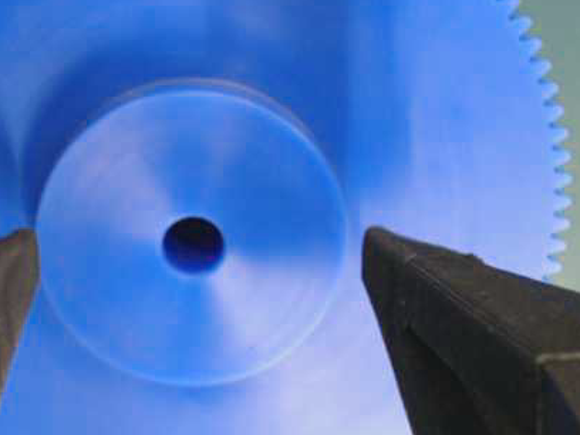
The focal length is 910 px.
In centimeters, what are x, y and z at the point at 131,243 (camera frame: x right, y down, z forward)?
(-3.2, 0.5, 18.1)

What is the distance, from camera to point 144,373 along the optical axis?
19.0cm

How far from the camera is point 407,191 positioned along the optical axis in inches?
7.59

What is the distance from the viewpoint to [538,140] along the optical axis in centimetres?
19.3

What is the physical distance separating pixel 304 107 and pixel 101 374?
0.243ft

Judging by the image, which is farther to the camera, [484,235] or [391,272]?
[484,235]

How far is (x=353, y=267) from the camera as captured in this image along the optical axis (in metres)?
0.196

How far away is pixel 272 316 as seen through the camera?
0.620 ft

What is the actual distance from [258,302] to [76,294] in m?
0.037

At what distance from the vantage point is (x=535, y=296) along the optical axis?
0.121m

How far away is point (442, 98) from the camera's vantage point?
0.188 metres

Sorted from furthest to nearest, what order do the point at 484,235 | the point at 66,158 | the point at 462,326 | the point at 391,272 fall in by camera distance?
the point at 484,235 > the point at 66,158 > the point at 391,272 > the point at 462,326

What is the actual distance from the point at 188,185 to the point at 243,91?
22 millimetres

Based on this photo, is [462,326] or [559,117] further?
[559,117]

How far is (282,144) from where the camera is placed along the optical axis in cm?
17.9

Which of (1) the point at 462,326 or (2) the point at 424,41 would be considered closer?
(1) the point at 462,326

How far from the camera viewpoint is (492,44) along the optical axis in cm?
18.6

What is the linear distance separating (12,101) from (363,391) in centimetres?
10.0

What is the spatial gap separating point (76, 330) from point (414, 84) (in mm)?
86

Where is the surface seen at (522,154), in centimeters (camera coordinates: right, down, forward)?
(4.9, -1.3, 19.4)

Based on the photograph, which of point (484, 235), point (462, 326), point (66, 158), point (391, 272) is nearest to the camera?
point (462, 326)

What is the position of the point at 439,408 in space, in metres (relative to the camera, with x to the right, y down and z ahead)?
(0.022, 0.028, 0.136)

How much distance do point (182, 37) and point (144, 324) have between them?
59 millimetres
